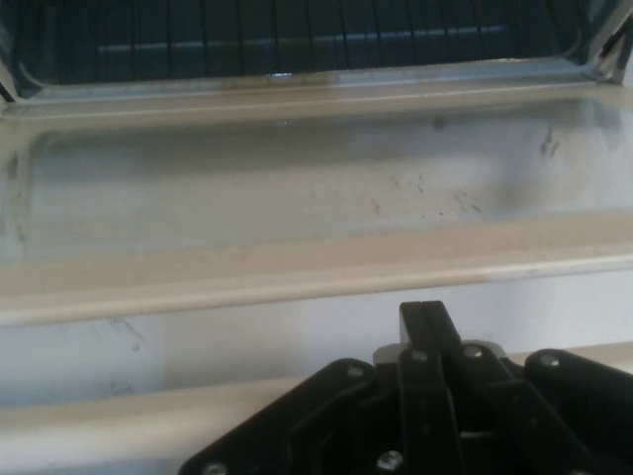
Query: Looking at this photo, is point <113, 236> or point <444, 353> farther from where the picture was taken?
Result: Point <113, 236>.
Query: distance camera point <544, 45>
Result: Somewhere near 43.8 centimeters.
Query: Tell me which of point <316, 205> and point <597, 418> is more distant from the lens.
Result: Point <316, 205>, I'd say.
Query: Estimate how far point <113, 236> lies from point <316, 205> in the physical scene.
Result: Straight line: 13.9 centimeters.
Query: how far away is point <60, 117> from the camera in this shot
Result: Close to 39.1 centimeters.
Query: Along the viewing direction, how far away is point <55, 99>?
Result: The depth is 38.6 centimeters.
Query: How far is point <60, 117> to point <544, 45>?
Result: They're about 34.0 centimeters apart.
